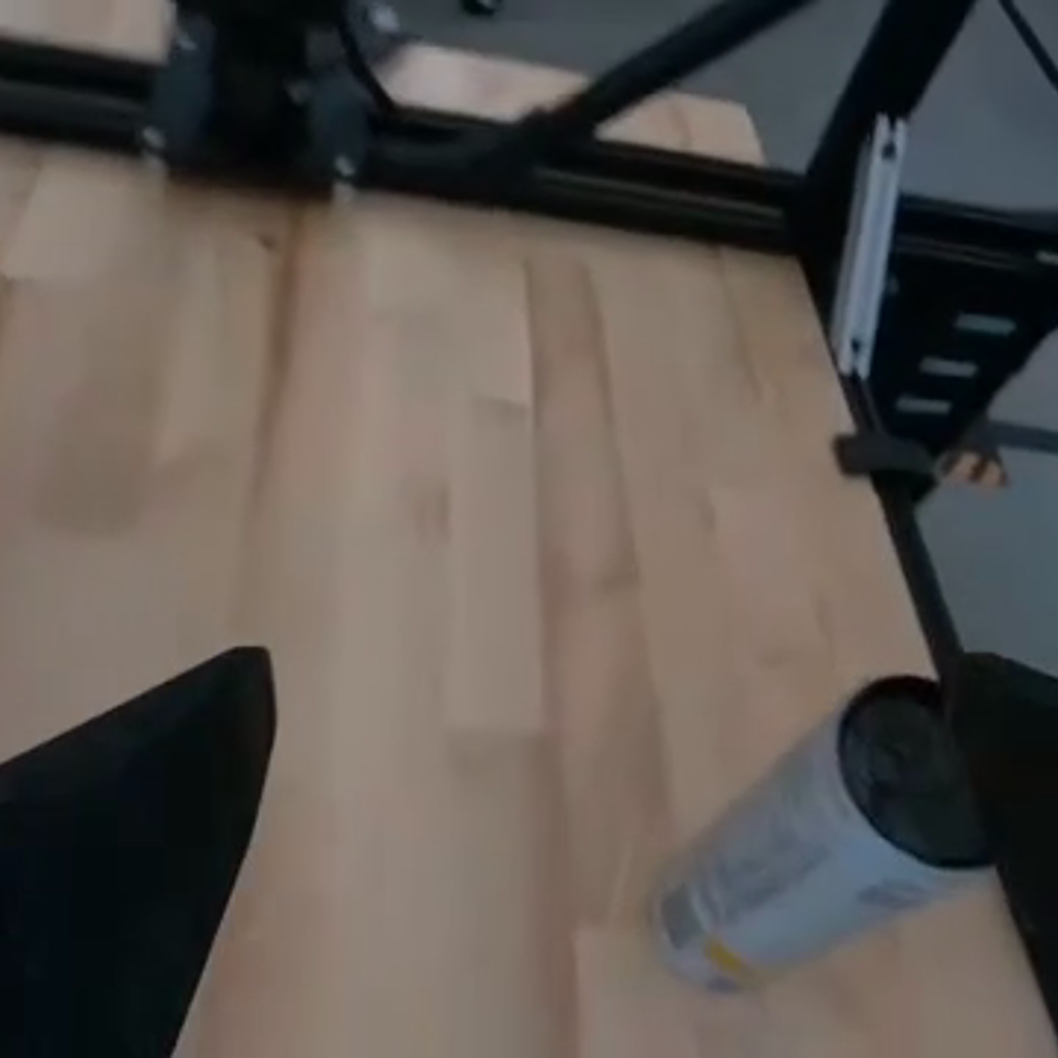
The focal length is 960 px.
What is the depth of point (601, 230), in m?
0.620
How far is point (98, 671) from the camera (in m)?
0.377
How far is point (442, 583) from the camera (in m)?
0.437
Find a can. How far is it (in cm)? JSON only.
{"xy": [844, 841], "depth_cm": 24.9}
